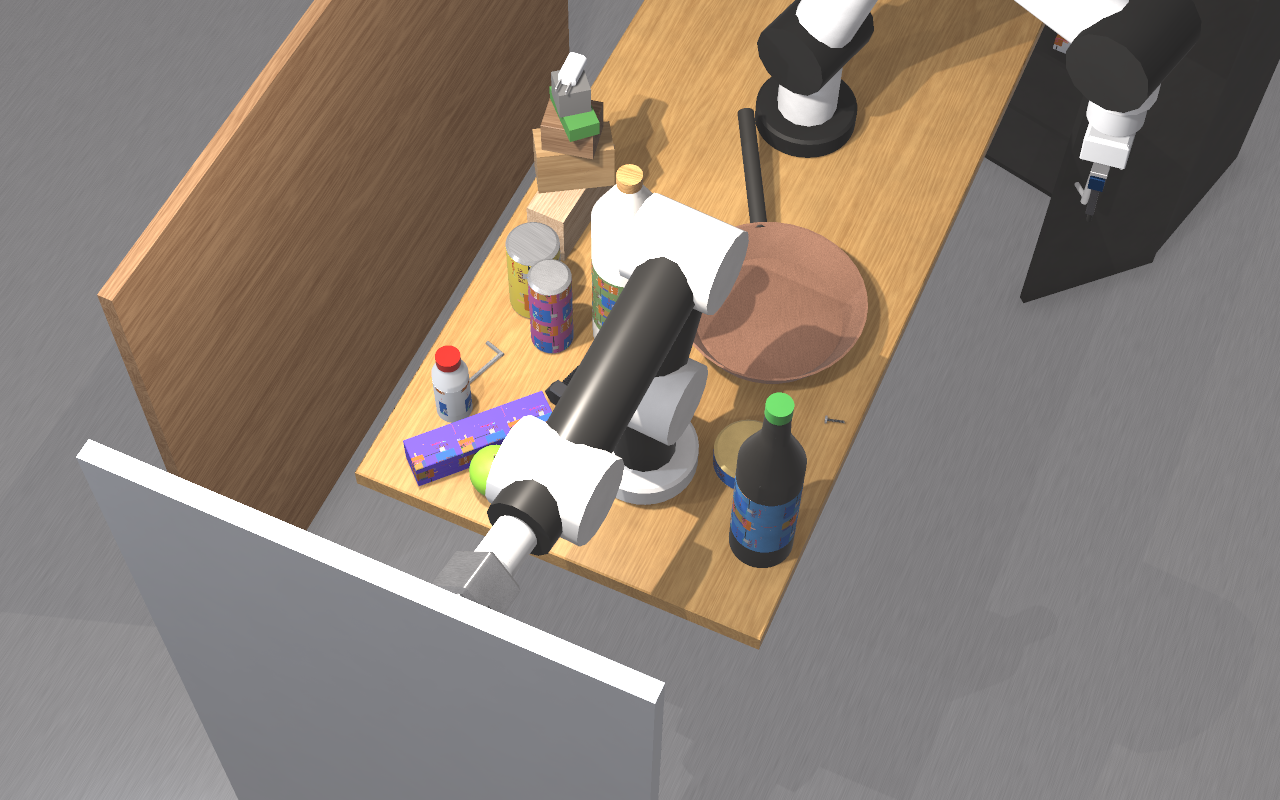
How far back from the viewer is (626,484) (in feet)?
7.374

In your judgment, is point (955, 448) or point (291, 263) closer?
point (291, 263)

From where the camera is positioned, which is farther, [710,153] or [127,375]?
[127,375]

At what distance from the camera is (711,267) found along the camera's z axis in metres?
2.016

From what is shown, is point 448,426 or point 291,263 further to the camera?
point 291,263

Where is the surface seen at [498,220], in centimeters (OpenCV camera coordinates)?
(-24.8, -31.5, 336.1)

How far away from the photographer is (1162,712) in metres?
2.889

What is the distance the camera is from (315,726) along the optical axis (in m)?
1.979

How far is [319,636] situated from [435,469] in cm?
53.5

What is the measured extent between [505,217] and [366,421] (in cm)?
48.5

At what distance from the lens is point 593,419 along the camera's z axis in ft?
6.416

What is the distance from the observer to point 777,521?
2.136m

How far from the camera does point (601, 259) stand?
222.5cm

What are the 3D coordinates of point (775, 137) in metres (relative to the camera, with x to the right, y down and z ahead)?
(0.179, -0.347, 2.537)

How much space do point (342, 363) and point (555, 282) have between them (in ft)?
2.404

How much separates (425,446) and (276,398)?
1.746ft

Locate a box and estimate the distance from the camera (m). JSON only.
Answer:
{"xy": [468, 438], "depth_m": 2.272}

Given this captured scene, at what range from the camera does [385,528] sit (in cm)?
303.8
